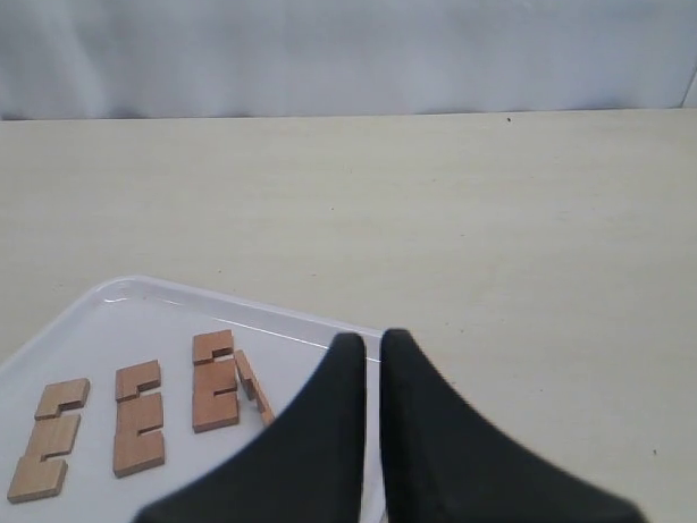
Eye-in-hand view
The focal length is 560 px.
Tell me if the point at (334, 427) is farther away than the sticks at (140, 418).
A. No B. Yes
A
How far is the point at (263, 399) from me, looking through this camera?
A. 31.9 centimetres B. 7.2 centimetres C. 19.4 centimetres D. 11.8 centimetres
A
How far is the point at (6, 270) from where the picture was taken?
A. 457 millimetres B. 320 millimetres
A
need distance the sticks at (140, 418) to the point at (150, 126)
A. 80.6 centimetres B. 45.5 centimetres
B
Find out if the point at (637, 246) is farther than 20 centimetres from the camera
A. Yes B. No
A
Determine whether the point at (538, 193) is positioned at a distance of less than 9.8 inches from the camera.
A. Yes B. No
B
